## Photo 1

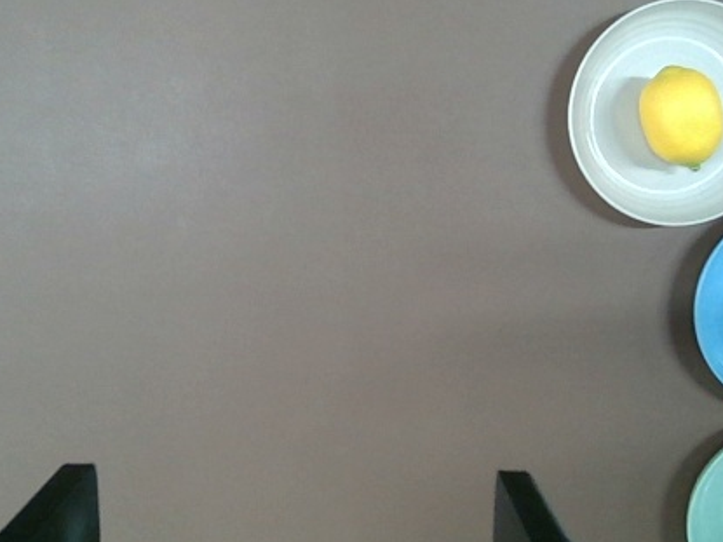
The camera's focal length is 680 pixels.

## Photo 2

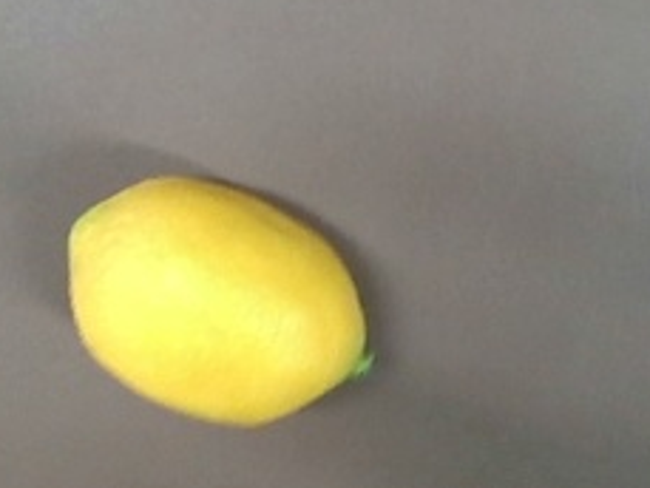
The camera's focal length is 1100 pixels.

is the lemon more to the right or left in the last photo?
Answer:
left
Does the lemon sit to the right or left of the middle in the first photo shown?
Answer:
right
